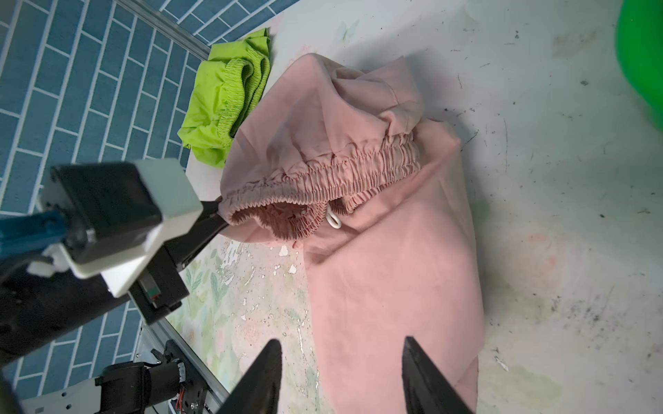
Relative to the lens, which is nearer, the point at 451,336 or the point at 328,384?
the point at 451,336

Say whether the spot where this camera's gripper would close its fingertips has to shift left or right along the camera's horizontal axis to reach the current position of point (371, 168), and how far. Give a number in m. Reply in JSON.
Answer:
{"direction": "right", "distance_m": 0.028}

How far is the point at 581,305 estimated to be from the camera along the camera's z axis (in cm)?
17.4

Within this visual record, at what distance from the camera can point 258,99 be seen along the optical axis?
48.6 cm

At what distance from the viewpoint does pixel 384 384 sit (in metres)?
0.194

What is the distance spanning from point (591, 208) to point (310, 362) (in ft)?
1.068

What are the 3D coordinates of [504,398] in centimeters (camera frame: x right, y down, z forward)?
(13.7, 14.1, 19.1)

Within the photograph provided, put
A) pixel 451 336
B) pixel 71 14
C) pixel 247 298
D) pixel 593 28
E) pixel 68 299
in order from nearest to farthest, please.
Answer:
pixel 68 299, pixel 451 336, pixel 593 28, pixel 247 298, pixel 71 14

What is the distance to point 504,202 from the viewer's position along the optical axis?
0.212 meters

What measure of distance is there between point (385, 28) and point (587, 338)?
38.3cm

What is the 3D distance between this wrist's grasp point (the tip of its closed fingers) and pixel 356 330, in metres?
0.128

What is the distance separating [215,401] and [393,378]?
1.304ft

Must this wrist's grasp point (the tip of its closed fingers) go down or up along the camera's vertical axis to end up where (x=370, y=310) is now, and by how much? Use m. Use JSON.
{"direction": "down", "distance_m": 0.028}

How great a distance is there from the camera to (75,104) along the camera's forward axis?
20.82 inches

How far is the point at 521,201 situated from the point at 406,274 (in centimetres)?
12.0

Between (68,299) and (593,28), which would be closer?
(68,299)

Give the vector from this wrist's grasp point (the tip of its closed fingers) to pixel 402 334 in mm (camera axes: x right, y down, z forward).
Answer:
(54, 41, 95)

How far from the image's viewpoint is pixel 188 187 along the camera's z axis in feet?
0.320

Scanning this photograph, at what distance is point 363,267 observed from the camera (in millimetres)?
209

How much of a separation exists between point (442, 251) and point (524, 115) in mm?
149

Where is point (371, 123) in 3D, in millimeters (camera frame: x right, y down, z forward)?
(25, -61, 170)

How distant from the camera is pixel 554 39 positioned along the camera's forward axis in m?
0.211

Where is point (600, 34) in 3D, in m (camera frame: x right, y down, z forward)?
(0.217, -0.140, 0.193)

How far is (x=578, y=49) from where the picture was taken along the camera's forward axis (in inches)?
7.86

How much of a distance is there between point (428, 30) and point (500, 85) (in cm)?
12.0

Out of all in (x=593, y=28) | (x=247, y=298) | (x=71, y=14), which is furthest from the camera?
(x=71, y=14)
